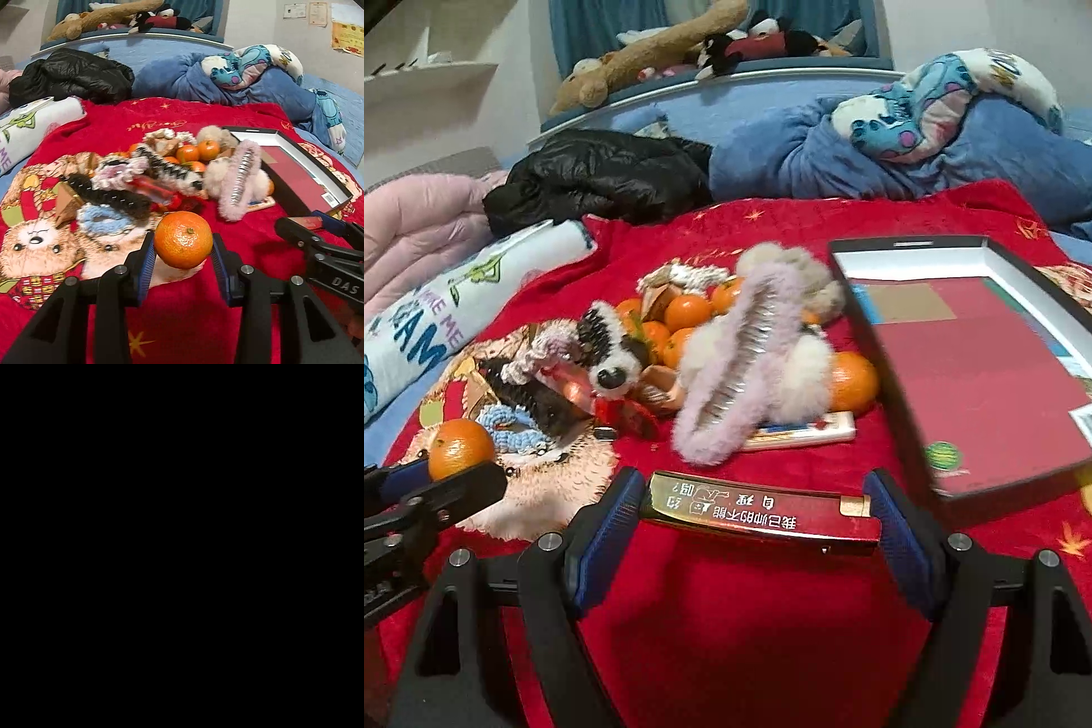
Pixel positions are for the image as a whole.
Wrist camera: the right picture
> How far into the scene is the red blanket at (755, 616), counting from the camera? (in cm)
11.6cm
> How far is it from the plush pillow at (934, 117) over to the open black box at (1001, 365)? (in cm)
61.9cm
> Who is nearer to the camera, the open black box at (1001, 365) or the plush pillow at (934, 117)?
The open black box
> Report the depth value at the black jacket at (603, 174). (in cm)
69.1cm
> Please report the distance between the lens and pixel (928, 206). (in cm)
50.2cm
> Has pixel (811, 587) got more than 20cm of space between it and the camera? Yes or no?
No
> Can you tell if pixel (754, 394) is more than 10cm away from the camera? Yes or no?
Yes
